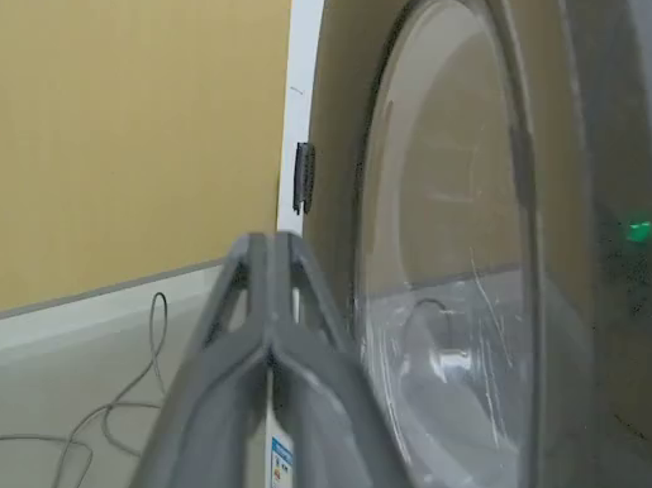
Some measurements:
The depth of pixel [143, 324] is 122.5 cm.
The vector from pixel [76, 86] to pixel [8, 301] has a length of 39.7 cm.
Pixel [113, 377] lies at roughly 104.7 cm from the camera.
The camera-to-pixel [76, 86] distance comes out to 98.5 cm.
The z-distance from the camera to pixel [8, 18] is 87.3 cm.
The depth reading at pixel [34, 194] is 100.6 cm.
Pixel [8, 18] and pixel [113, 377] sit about 60.8 cm from each other.
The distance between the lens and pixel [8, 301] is 104.5 cm.
